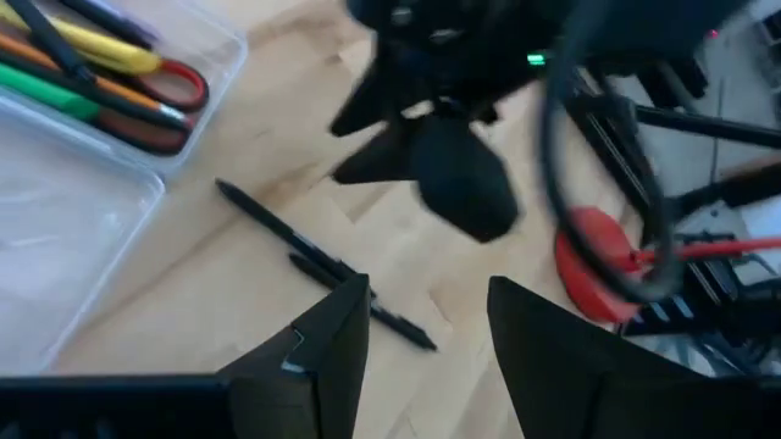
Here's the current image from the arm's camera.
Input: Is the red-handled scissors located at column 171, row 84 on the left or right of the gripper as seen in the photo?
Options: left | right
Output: left
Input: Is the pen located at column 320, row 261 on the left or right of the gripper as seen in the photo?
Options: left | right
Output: left
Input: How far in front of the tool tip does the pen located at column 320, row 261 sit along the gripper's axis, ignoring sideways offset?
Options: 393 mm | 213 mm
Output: 213 mm
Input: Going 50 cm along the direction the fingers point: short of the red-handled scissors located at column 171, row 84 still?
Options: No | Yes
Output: No
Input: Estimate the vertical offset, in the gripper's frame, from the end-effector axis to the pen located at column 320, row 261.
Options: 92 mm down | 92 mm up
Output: 92 mm down
